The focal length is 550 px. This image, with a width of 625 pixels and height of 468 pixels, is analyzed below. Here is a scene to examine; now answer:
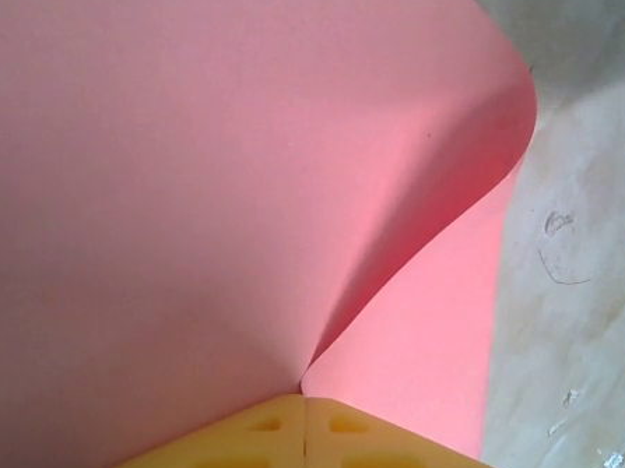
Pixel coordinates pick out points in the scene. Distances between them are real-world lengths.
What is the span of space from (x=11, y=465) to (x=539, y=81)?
113 mm

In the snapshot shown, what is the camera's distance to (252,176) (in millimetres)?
76

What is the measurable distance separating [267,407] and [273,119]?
0.04 m

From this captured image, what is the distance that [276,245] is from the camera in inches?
3.22

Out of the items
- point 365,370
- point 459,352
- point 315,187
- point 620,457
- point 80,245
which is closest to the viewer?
point 80,245

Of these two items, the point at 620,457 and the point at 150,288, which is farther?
the point at 620,457

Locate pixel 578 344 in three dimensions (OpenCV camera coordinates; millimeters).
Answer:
(81, 34, 169)

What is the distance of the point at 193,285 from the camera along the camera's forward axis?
7.5cm

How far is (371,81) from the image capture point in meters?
0.09

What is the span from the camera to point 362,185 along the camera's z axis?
0.295 ft

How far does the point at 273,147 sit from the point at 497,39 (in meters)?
0.05

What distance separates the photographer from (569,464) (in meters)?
0.20

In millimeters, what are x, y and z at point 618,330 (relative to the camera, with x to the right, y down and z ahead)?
(104, 33, 189)

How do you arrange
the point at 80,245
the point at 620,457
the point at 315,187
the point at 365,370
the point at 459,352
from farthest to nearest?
the point at 620,457, the point at 459,352, the point at 365,370, the point at 315,187, the point at 80,245

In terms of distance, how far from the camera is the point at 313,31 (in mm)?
75

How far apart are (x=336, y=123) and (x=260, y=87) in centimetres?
1.5

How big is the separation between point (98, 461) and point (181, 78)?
0.168 feet

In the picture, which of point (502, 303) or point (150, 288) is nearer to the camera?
point (150, 288)

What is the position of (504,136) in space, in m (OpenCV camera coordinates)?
(0.039, -0.020, 0.112)

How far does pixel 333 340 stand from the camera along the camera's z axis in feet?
0.31

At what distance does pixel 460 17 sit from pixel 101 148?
0.07 m

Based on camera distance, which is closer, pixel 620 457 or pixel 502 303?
pixel 502 303

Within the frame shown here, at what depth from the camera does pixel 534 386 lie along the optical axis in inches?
6.19
